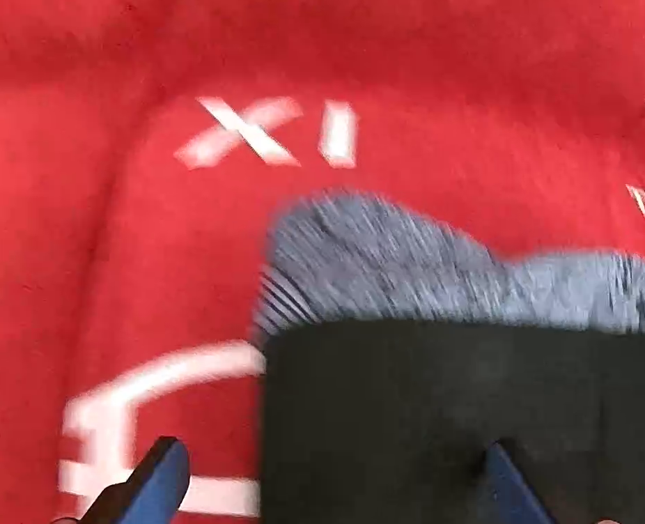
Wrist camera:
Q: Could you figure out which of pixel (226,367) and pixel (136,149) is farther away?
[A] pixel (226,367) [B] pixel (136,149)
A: B
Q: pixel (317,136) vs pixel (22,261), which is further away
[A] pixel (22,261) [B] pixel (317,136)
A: B
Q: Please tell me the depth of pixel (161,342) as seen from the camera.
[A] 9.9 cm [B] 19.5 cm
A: B
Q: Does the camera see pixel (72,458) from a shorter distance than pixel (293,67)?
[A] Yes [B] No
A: A
